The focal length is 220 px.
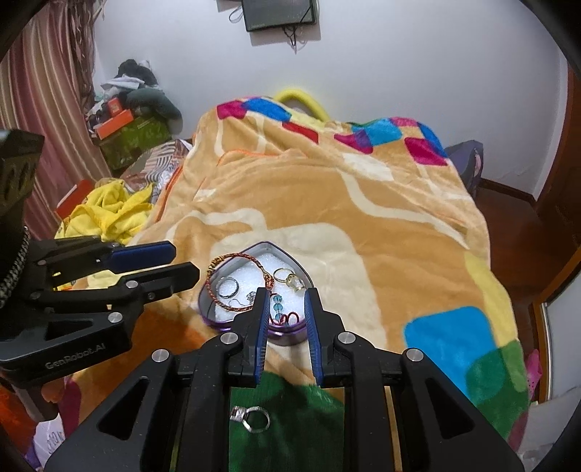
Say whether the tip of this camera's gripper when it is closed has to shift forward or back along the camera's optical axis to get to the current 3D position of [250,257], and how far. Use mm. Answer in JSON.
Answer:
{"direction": "forward", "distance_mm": 87}

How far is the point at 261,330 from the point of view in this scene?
0.272 feet

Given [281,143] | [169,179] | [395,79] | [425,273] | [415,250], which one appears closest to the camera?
[425,273]

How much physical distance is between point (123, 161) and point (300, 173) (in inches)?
64.97

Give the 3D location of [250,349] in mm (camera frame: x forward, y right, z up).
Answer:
(73, -12, -39)

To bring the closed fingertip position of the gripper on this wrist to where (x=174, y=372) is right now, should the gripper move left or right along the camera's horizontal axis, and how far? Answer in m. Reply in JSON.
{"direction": "left", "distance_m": 0.037}

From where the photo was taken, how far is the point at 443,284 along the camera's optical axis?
7.19 inches

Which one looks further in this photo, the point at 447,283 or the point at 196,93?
the point at 196,93

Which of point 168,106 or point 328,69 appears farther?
point 168,106

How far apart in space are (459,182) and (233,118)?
0.62 meters

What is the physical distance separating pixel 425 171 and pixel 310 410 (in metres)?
0.56

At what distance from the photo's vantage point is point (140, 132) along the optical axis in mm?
1245

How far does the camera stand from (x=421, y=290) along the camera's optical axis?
18.6cm

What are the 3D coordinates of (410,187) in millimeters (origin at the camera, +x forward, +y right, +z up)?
(433, 284, 118)

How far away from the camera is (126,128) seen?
112.1cm

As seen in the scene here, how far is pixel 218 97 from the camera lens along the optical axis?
129.0cm

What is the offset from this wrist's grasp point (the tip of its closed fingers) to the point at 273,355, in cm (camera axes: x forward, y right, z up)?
(3.1, -0.8, -5.5)

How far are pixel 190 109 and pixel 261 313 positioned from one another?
5.864 feet

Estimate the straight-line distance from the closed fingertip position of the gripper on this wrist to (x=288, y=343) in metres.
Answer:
0.07

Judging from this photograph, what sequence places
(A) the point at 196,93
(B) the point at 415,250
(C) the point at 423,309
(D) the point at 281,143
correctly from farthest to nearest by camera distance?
(A) the point at 196,93 > (D) the point at 281,143 > (B) the point at 415,250 > (C) the point at 423,309

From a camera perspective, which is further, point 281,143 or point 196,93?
point 196,93

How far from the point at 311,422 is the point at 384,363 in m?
0.11

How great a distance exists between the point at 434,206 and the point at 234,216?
38.8cm

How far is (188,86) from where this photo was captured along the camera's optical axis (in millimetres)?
1240

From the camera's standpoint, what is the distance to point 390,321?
0.577ft

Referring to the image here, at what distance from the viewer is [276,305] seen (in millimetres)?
185

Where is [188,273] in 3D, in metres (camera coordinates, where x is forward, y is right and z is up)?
(0.132, -0.060, -0.021)
